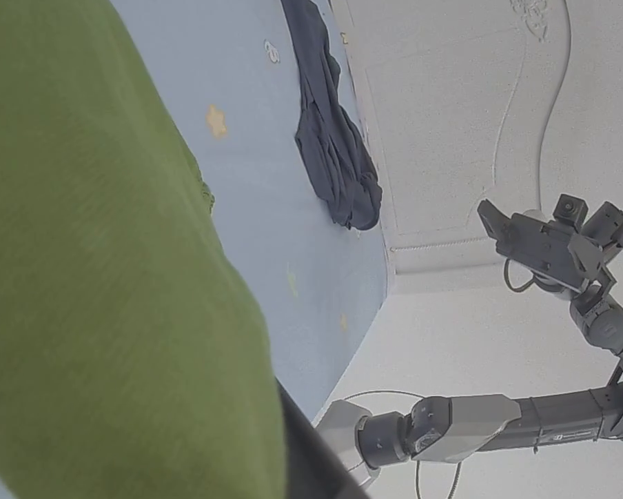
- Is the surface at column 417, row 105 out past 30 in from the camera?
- Yes.
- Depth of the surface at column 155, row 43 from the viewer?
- 26.9 cm.
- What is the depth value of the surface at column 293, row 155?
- 53.5 cm.
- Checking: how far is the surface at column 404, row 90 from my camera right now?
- 96.8 cm.
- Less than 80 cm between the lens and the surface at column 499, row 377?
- No.
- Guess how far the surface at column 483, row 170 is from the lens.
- 94.4 cm.
